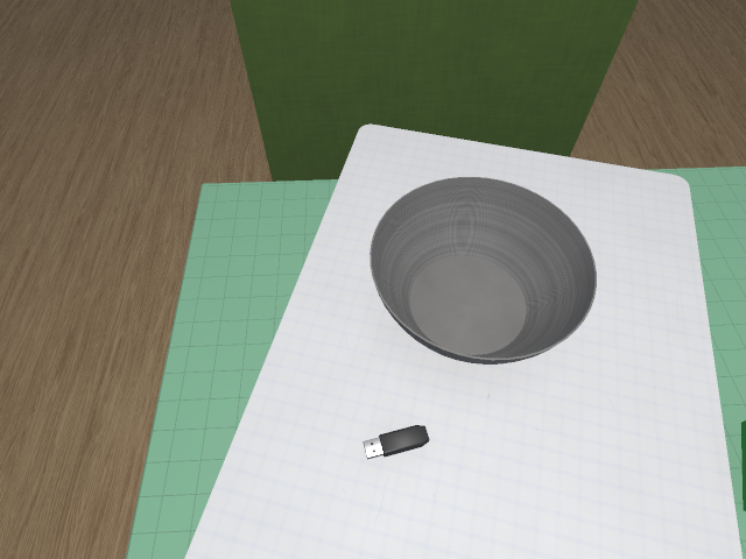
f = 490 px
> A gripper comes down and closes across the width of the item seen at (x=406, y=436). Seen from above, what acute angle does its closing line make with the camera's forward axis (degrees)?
Around 15°.
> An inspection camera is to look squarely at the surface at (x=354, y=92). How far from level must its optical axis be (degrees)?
Around 0°.
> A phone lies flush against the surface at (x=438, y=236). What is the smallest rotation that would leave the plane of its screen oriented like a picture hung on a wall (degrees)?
Around 32°.
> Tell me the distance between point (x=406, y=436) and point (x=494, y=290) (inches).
Around 6 inches.
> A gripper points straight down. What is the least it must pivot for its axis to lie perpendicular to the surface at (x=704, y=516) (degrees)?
Around 0°.
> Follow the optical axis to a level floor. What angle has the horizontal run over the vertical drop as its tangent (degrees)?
Around 34°.
